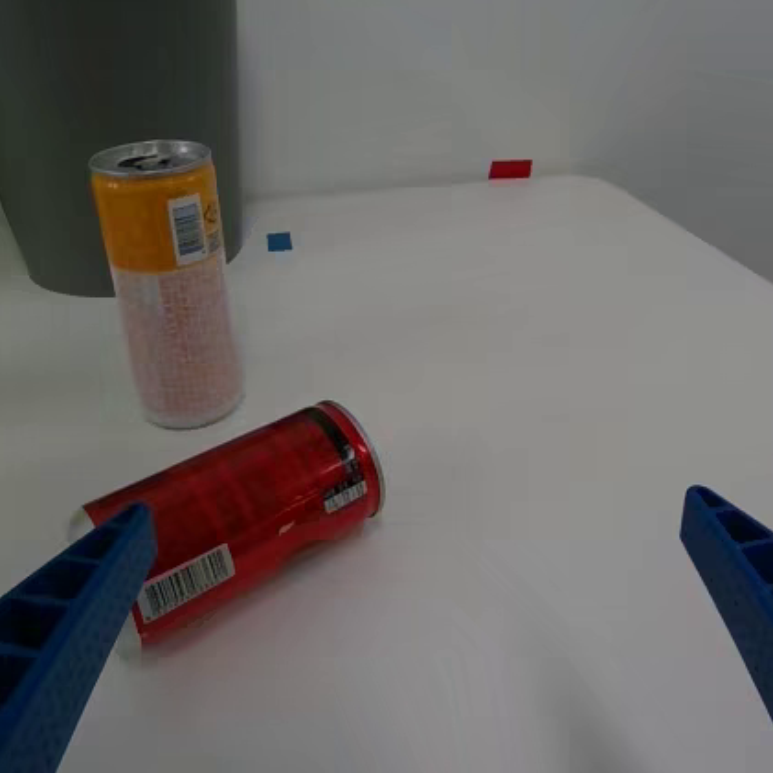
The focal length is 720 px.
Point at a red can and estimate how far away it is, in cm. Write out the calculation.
Location: (215, 527)
Endpoints: (203, 453), (267, 575)
Size in pixels = √((267 − 203)² + (575 − 453)²) = 138 px
Physical size ≈ 5.0 cm
Depth = focal length × physical size ÷ size in pixels = 720 × 5.0 ÷ 138 = 26.1 cm
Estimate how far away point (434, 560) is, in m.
0.286
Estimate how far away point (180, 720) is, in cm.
22.8
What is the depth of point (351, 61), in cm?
62.8
